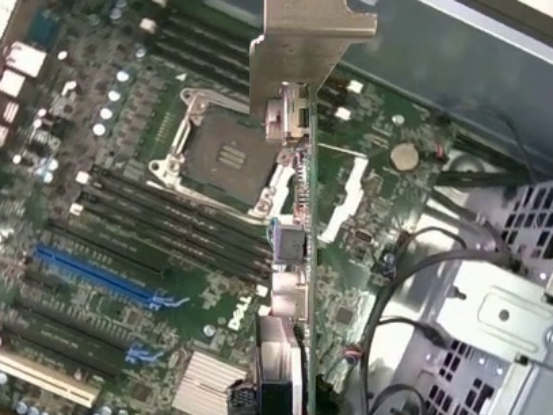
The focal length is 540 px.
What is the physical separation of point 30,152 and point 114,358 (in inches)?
6.23

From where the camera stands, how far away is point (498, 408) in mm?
311

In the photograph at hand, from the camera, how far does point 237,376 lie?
37.0 cm

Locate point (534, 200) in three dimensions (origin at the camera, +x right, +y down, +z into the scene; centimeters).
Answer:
(18.0, -0.5, 37.9)

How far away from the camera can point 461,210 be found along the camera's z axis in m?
0.41

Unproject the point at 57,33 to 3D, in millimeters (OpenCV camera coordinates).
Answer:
(-155, -123, 381)

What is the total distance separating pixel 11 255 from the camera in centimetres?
37.3

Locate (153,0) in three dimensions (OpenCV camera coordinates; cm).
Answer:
(-8.4, -14.1, 37.2)

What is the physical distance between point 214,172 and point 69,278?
129 mm

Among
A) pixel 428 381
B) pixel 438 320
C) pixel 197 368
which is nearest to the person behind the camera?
pixel 438 320

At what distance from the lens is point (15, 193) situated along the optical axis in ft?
1.23

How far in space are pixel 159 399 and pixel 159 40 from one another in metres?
0.26

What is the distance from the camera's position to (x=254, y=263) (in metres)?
0.38

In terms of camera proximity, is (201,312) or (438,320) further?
(201,312)

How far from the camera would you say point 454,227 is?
408 mm

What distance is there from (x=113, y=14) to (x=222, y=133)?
0.11m

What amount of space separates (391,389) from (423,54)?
222 millimetres

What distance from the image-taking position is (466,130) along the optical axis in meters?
0.41

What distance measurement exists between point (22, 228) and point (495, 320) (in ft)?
1.05

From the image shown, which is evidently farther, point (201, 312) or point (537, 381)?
point (201, 312)

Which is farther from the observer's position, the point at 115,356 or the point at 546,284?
the point at 115,356

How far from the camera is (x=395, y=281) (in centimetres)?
37.5

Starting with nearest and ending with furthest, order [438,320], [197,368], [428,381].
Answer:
[438,320], [197,368], [428,381]
